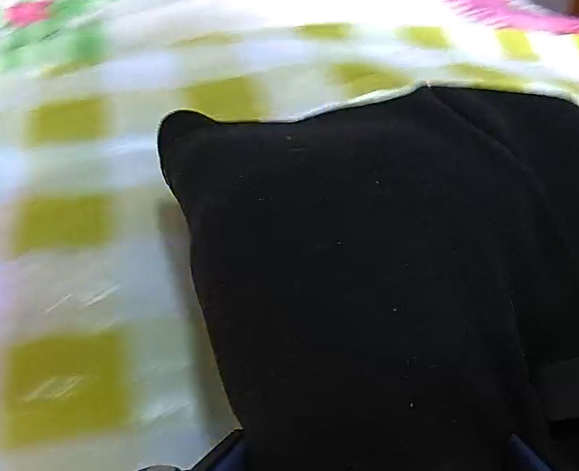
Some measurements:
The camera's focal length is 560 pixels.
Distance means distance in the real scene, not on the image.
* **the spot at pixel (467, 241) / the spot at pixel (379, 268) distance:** 33 millimeters
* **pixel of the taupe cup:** no taupe cup visible
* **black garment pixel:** (378, 256)
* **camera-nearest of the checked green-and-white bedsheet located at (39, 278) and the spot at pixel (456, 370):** the spot at pixel (456, 370)
